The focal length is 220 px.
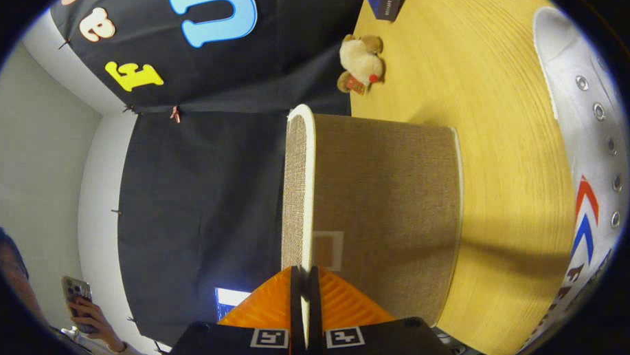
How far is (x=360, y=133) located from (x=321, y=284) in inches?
5.18

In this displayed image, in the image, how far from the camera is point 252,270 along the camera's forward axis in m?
1.023

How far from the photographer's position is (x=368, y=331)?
0.064 m

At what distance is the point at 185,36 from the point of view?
2.004 ft

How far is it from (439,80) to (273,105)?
42.09 inches

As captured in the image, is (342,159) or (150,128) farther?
(150,128)

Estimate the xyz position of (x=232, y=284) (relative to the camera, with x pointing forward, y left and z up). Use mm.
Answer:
(1001, 425, -643)

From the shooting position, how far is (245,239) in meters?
1.064

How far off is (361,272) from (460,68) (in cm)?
26.5

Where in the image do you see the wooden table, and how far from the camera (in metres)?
(479, 91), 0.167 metres

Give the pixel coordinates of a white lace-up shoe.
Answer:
(589, 146)

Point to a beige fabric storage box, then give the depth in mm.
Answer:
[383,208], 178 mm

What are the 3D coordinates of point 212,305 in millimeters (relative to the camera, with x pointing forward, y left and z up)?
(962, 557, -817)

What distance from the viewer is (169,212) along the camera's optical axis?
1.091 meters

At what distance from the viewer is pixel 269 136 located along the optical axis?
1181 mm

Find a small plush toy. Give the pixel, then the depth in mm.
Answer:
(361,62), 420 mm

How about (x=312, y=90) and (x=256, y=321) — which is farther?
(x=312, y=90)

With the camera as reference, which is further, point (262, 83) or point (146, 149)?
point (146, 149)

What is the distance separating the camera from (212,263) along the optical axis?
1.027 meters

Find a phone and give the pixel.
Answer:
[80,289]

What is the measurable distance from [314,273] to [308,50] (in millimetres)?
947

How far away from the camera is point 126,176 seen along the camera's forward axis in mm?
1149
